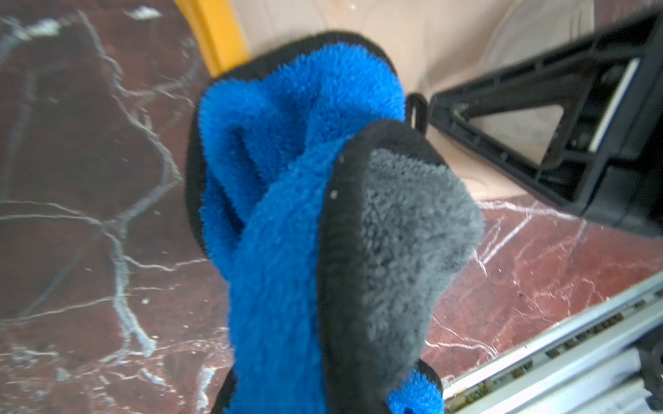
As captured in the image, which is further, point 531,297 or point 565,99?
point 531,297

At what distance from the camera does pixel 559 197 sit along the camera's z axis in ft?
0.299

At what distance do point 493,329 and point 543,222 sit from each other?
9.0cm

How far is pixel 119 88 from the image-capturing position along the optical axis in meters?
0.132

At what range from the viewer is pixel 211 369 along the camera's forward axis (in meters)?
0.158

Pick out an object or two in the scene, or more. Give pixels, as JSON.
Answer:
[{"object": "cloth", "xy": [287, 179]}]

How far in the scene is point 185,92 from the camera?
137mm

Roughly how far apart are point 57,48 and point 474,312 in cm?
31.3

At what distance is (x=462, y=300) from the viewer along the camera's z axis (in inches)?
7.13

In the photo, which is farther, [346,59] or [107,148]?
[107,148]

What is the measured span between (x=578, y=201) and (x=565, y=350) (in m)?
0.217

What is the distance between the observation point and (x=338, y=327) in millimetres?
39

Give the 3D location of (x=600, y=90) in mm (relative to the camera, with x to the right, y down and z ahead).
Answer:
(101, -41, 87)

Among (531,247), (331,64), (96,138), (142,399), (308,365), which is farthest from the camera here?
(531,247)

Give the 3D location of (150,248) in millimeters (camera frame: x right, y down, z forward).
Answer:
(-112, 25, 144)

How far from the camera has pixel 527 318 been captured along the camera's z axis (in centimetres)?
19.2

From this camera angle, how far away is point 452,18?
0.153 meters

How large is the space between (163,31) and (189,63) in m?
0.020
